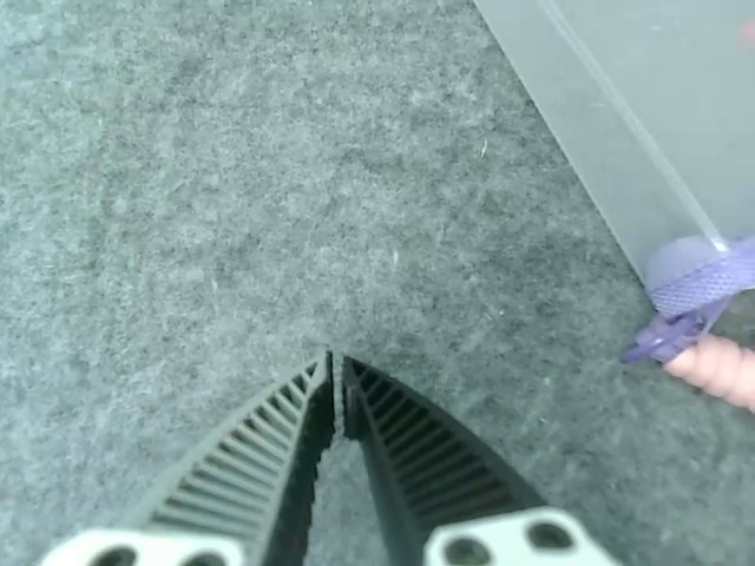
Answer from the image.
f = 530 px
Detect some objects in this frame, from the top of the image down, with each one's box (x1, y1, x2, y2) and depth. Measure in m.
- translucent plastic box: [475, 0, 755, 278], 0.178 m
- pink ribbed handle: [664, 335, 755, 412], 0.143 m

